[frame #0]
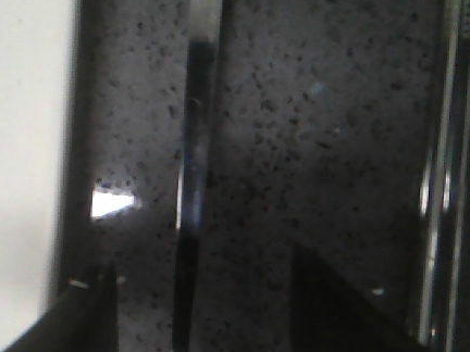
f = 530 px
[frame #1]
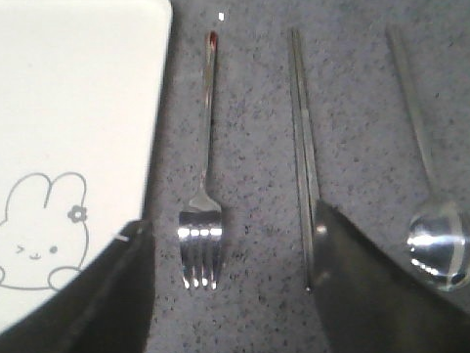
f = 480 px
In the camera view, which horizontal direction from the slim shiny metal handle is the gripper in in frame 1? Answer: left
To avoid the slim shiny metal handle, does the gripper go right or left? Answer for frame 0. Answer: left
